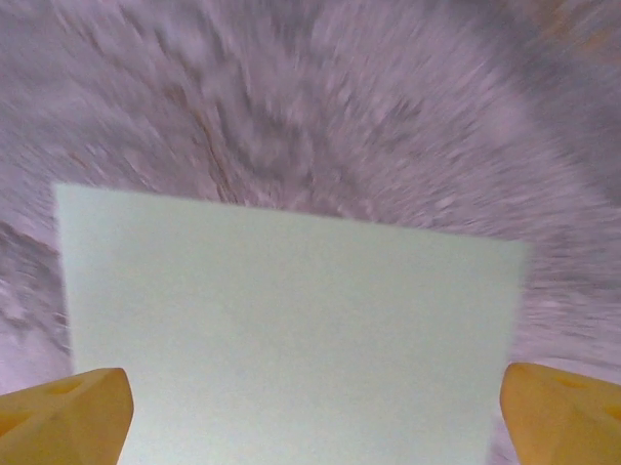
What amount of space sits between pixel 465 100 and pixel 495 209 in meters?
0.03

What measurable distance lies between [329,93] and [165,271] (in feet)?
0.33

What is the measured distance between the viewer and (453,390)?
0.437ft

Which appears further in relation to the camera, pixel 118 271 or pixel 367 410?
pixel 118 271

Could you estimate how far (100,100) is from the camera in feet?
0.54

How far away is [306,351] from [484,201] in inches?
3.27

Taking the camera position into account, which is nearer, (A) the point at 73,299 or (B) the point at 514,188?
(B) the point at 514,188

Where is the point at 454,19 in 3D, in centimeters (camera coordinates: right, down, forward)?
(4.0, -5.9, 11.1)

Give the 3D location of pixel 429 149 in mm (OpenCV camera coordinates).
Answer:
(36, -25, 120)

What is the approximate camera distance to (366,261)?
13.5 centimetres

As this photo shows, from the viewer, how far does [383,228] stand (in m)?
0.13

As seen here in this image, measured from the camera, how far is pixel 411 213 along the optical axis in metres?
0.13

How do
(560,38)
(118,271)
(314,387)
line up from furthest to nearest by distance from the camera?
(118,271) → (314,387) → (560,38)

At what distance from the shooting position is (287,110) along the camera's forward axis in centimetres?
13.5

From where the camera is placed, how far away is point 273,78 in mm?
134

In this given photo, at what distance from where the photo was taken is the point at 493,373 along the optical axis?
0.417 feet

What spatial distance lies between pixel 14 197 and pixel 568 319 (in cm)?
23.9

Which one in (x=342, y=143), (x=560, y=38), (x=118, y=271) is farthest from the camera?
(x=118, y=271)

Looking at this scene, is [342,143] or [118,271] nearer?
[342,143]

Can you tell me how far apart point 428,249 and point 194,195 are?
0.09 m

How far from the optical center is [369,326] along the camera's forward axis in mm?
140

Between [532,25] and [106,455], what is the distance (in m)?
0.15

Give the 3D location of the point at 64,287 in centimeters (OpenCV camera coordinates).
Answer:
(-12.2, 2.7, 19.6)
